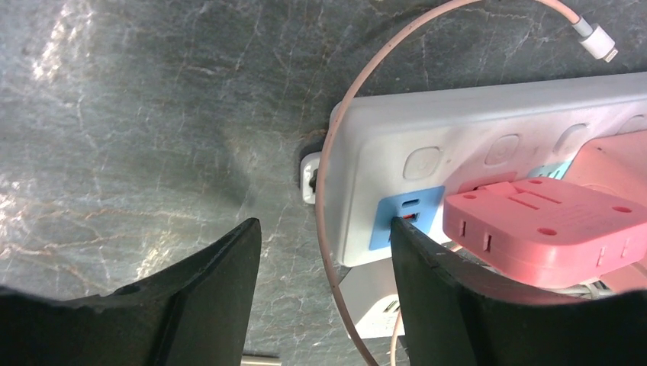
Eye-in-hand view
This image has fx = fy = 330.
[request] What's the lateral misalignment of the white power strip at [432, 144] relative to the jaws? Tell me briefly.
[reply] 0.042 metres right or so.
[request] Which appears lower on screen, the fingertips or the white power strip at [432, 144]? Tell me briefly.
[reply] In the shot, the fingertips appear lower than the white power strip at [432, 144].
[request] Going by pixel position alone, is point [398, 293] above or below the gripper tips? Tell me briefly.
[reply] Point [398, 293] appears below the gripper tips in the photo.
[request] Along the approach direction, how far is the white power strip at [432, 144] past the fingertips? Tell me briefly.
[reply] 0.011 metres from the fingertips.
